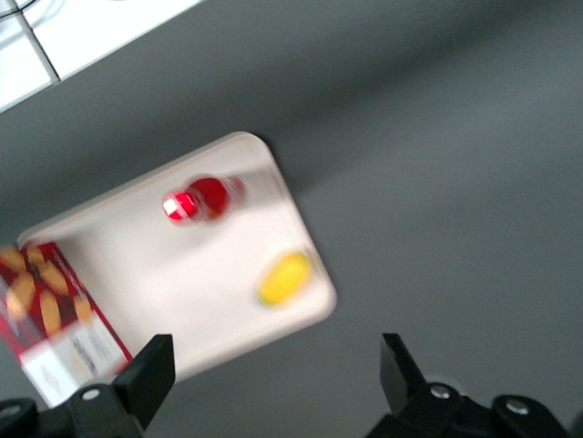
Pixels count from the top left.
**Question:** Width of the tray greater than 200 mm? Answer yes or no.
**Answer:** Yes.

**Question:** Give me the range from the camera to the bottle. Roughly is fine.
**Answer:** Roughly 325 mm.

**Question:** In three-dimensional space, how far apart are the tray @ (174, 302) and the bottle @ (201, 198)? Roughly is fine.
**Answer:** Estimated: 228 mm.

